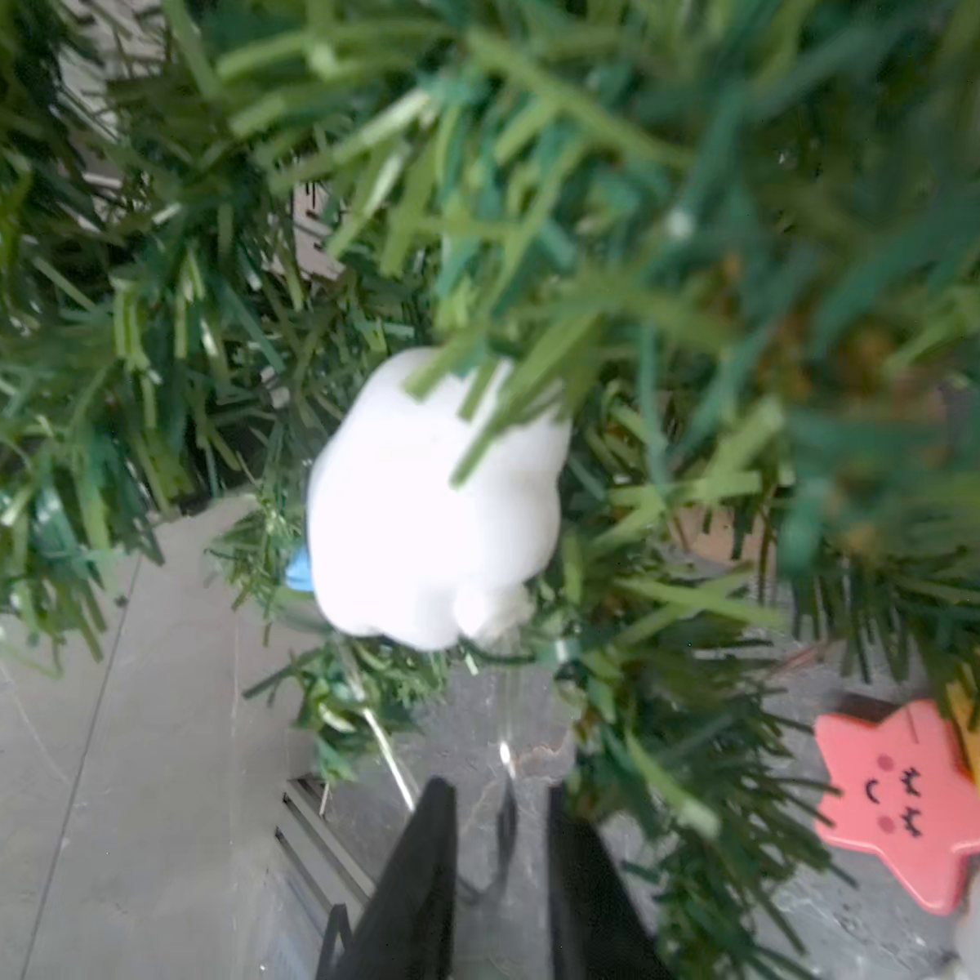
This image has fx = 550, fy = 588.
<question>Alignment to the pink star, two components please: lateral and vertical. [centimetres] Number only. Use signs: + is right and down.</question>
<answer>(+13.1, +8.1)</answer>
